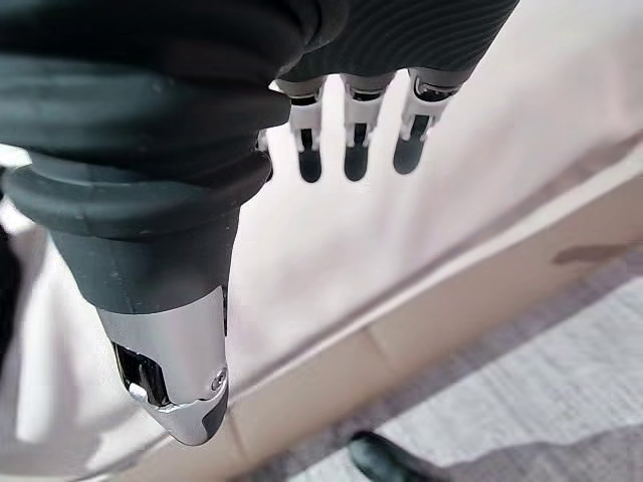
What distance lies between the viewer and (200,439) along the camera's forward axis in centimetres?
9.1

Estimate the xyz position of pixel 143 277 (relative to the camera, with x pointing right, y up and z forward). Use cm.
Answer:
(-3.1, -0.4, 6.0)

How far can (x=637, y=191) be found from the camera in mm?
389

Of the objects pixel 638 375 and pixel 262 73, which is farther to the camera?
pixel 638 375

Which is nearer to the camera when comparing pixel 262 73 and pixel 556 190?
pixel 262 73

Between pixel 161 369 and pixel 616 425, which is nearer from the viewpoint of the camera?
pixel 161 369

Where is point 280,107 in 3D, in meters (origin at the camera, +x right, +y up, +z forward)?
(-0.005, 0.031, 0.065)

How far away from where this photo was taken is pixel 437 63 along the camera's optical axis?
9.7 cm

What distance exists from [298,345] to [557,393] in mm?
449

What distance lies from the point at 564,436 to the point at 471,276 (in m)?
0.33

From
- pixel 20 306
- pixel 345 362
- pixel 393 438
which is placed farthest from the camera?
pixel 393 438

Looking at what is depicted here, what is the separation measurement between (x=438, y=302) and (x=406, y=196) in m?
0.16

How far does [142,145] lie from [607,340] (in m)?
0.73

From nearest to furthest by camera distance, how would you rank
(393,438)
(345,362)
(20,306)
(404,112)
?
(404,112) < (20,306) < (345,362) < (393,438)

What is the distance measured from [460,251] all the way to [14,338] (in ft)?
1.60

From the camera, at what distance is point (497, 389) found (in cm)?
55.2

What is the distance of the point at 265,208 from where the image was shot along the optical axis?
30.5cm

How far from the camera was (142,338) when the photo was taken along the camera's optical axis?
0.07 metres

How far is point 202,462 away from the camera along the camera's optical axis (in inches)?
16.65

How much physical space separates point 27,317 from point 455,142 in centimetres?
44.8

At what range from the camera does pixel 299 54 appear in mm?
63

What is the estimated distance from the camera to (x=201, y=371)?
0.08 m

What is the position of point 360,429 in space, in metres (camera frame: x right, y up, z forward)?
(0.101, -0.324, 0.596)
